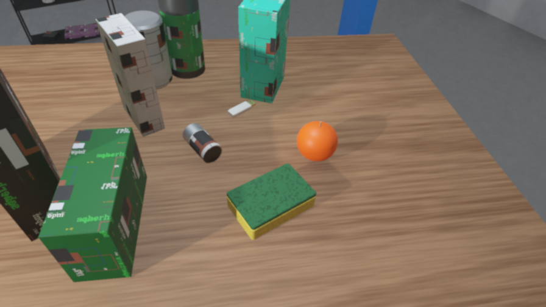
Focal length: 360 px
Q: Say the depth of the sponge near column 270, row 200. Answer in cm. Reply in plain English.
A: I'd estimate 45.7 centimeters.
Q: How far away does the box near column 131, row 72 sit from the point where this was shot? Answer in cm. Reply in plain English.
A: 49.1 centimeters or so.
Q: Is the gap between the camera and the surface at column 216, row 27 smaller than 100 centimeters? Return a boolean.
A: False
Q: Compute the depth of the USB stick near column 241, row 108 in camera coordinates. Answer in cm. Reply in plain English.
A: The depth is 61.8 centimeters.
